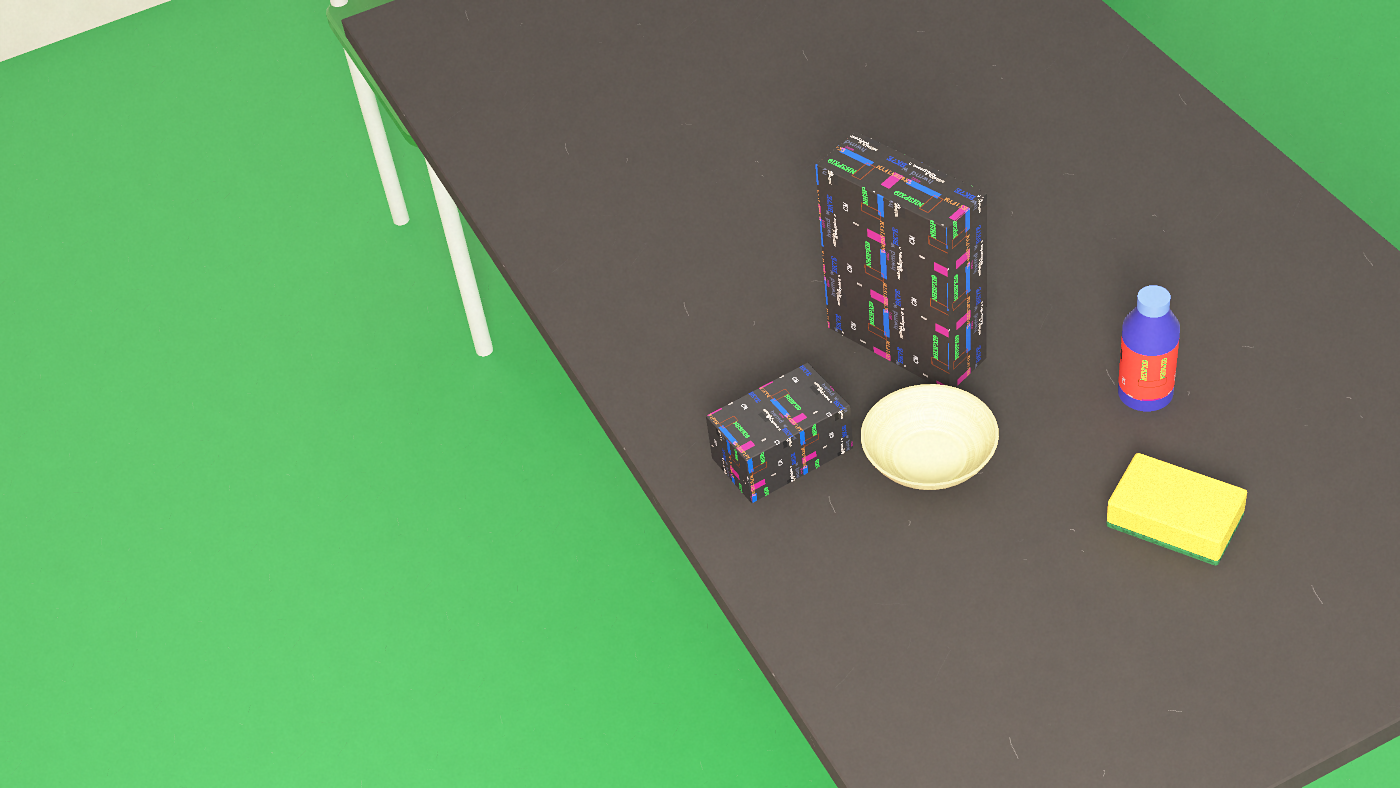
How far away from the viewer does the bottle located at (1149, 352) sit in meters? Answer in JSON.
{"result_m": 1.85}
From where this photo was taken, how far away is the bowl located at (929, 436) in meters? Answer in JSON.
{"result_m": 1.91}
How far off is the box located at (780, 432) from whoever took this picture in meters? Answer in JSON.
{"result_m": 1.85}
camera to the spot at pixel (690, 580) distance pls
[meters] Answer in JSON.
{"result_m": 2.81}
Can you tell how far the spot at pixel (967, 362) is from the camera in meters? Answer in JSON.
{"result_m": 1.95}
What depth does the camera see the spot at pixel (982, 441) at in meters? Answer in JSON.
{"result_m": 1.88}
